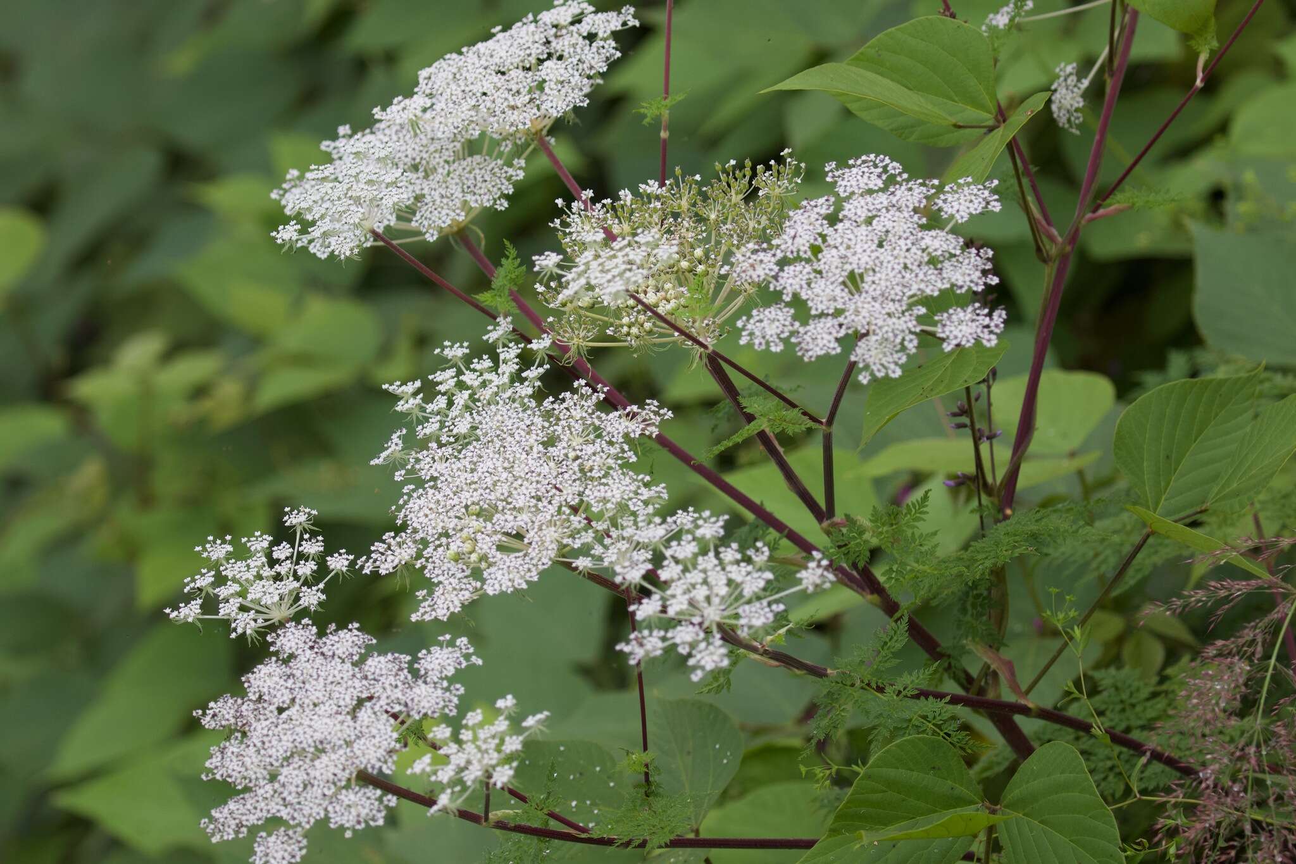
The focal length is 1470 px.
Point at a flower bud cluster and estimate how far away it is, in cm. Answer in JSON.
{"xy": [661, 254], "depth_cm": 40.8}
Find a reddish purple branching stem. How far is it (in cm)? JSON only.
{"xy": [770, 518], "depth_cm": 44.9}
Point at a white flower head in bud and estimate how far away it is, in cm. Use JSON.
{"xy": [872, 269], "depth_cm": 40.2}
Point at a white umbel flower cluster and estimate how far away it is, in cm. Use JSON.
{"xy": [504, 477], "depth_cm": 42.5}
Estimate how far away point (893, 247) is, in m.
0.403
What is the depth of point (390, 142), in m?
0.484
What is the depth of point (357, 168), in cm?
47.8
